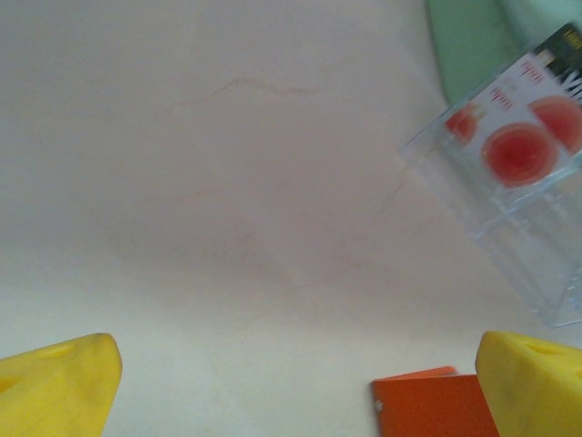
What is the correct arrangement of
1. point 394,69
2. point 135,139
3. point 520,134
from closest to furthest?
point 135,139 → point 520,134 → point 394,69

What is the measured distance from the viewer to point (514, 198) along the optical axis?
1.002ft

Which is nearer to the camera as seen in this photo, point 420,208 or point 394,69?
point 420,208

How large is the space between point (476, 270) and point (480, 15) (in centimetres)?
24.7

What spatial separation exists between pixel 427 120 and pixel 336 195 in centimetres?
14.5

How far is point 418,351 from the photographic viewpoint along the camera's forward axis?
24.5cm

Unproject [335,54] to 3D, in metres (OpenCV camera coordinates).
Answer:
(0.041, -0.153, 0.333)

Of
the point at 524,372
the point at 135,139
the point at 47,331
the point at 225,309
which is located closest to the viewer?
the point at 524,372

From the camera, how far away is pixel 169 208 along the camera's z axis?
0.221 metres

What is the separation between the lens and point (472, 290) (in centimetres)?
28.3

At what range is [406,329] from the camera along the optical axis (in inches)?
9.78

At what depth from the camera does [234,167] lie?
9.78 inches

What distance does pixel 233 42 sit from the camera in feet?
0.960

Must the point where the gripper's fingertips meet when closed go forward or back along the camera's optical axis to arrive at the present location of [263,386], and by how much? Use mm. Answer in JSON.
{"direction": "forward", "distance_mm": 108}

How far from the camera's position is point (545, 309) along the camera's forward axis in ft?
0.998

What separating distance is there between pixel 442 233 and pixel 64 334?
27.0 cm

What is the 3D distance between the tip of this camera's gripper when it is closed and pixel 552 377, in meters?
0.055

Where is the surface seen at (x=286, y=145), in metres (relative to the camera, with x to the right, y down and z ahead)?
(-0.003, -0.055, 0.272)

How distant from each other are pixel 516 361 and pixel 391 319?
175mm

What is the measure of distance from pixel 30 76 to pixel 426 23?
0.397 meters

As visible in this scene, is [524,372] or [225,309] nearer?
[524,372]

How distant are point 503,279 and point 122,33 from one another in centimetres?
35.8

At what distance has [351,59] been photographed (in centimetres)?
33.9

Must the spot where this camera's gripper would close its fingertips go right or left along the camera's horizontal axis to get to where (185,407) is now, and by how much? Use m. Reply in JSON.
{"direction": "left", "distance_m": 0.057}

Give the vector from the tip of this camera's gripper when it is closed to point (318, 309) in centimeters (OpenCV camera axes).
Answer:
(1.6, 2.4, 13.7)

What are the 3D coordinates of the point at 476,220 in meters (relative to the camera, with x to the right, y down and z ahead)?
(0.164, 0.002, 0.314)

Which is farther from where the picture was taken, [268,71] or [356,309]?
[268,71]
